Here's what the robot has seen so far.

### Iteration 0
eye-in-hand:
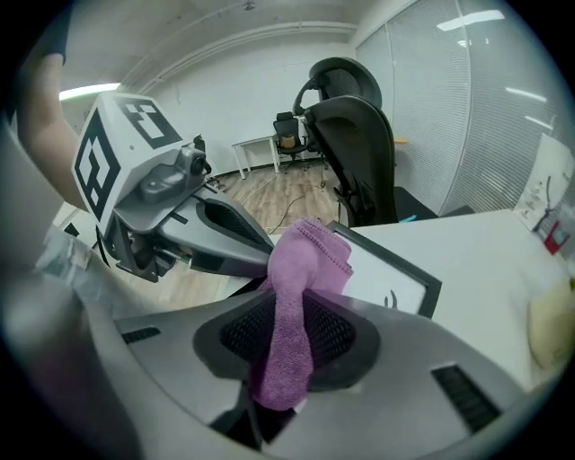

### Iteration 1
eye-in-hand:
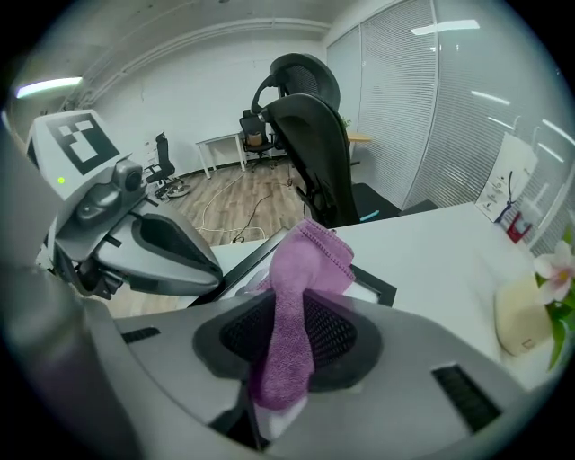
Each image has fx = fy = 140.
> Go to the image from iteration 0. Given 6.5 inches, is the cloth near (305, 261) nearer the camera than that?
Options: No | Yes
Yes
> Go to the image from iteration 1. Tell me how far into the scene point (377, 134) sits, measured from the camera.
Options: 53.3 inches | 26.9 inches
53.3 inches
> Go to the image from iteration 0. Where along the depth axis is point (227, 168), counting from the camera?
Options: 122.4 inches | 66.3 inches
122.4 inches
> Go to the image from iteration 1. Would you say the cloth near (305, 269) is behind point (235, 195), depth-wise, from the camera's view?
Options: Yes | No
No
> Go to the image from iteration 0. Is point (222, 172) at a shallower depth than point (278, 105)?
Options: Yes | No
No
